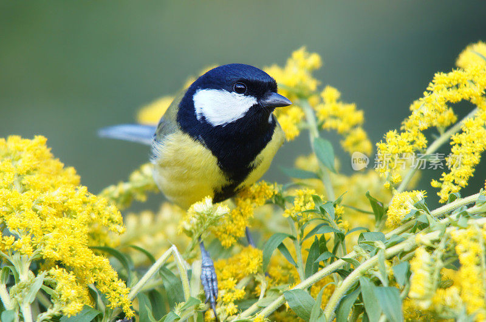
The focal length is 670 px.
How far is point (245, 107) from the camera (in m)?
0.215
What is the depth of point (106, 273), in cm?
16.8
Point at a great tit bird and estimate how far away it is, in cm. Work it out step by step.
Position in the image: (212, 142)
Edge pixels: (207, 300), (245, 65)
Size in the image = √((245 - 207)² + (300 - 65)²) = 238 px
True size ≈ 7.8 cm
Distance = focal length · true size / size in the image = 670 · 7.8 / 238 = 22.0 cm
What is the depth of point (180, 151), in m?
0.220
